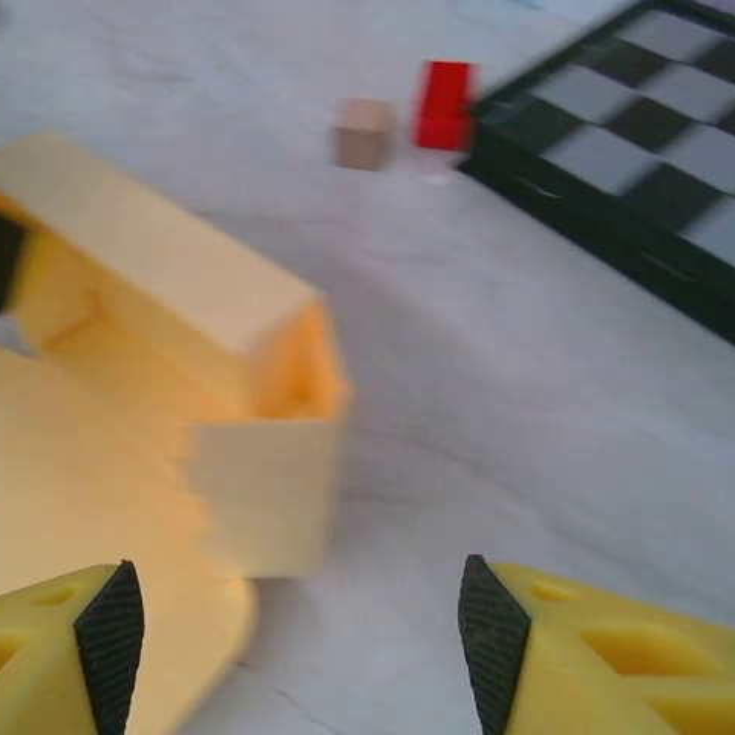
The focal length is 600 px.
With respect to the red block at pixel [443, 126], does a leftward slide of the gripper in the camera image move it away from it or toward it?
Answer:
Away from it
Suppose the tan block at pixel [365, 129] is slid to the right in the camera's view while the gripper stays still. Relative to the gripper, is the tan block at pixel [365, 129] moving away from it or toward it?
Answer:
Away from it
